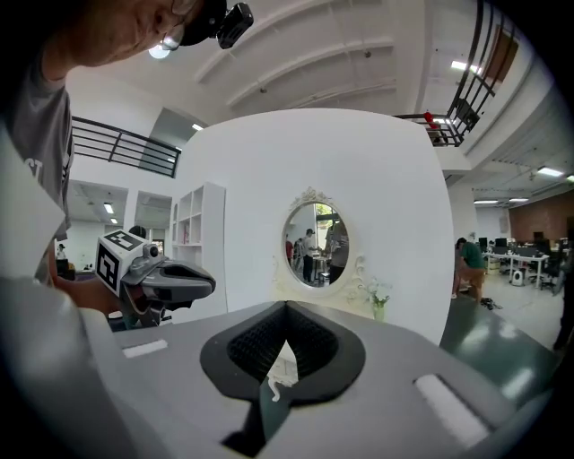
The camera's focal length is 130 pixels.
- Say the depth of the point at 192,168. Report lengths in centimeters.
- 199.2 centimeters
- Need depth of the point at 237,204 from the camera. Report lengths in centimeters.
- 127.9 centimeters
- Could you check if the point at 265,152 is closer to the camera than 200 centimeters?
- yes
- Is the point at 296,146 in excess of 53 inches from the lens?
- no
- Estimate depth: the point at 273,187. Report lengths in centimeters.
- 106.7 centimeters
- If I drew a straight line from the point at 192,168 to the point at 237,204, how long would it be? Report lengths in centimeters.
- 164.5 centimeters
